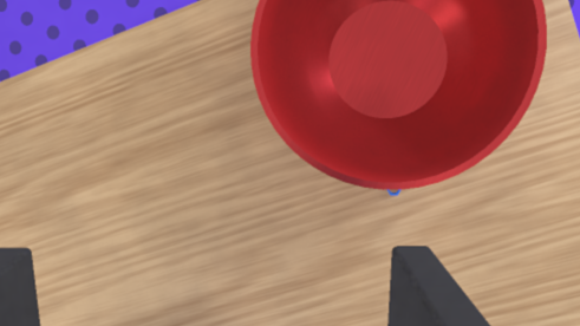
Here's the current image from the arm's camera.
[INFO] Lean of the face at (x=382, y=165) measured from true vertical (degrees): 25
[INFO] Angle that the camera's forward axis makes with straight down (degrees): 10
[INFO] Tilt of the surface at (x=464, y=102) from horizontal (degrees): 45
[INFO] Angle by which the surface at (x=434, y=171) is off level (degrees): 82
